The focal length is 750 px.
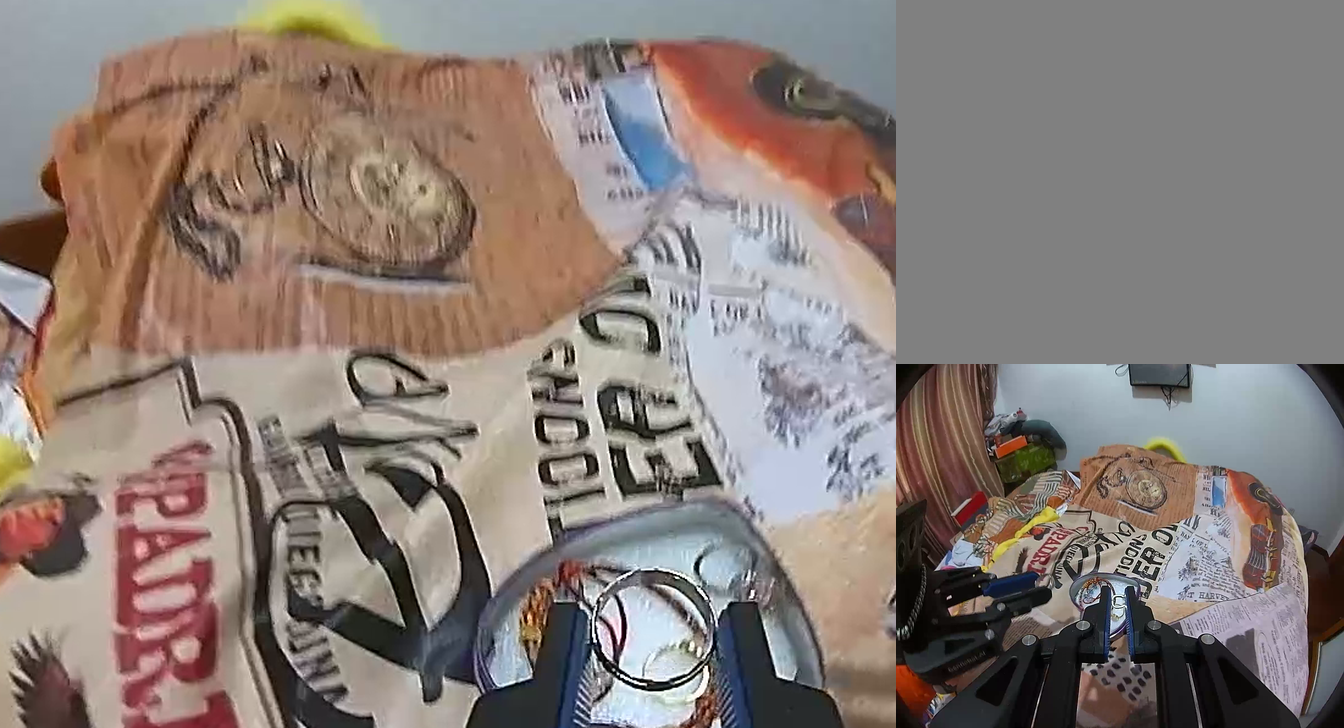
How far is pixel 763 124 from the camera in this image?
1.943 feet

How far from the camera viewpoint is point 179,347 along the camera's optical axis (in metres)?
0.414

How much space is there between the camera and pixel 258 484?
0.921 feet

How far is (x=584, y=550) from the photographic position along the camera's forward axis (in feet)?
0.727

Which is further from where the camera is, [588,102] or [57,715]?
[588,102]

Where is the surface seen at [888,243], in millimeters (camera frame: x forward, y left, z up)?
(471, -312, 95)

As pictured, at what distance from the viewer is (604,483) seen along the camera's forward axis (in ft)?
0.888

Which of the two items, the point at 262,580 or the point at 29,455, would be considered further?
the point at 29,455

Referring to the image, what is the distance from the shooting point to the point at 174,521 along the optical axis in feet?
0.830

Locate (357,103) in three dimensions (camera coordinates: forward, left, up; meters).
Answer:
(0.548, 0.076, 0.196)

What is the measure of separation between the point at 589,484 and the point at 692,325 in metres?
0.125

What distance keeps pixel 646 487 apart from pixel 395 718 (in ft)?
0.409

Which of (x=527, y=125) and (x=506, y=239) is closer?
(x=506, y=239)

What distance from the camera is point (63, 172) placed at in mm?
444

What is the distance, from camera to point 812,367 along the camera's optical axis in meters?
0.313

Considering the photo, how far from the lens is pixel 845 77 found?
4.476 feet

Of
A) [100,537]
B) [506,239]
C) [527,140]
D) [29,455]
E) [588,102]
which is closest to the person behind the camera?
[100,537]

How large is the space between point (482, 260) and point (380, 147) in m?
0.115

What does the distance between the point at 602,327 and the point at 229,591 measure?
191 mm

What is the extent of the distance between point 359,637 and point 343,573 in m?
0.023

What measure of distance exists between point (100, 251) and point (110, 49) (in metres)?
0.944

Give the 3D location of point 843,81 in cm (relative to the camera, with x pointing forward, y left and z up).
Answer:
(136.6, -80.2, 63.4)

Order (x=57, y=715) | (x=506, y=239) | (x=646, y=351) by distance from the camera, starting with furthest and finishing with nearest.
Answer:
(x=506, y=239) → (x=646, y=351) → (x=57, y=715)
